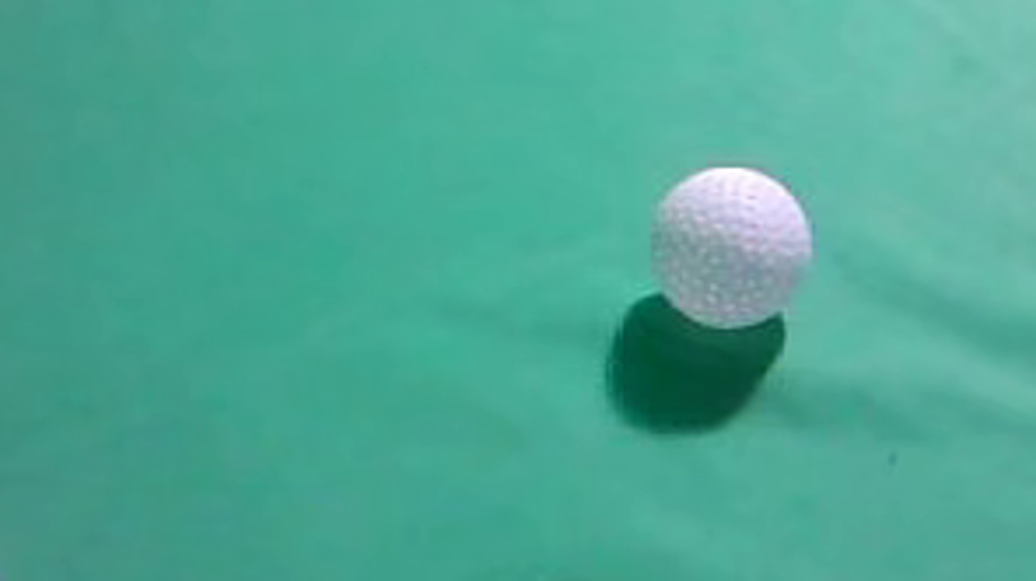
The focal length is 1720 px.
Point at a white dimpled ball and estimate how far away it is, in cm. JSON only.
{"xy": [729, 229], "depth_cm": 41.7}
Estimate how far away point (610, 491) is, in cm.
40.8
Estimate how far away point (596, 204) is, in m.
0.483
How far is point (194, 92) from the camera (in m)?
0.541
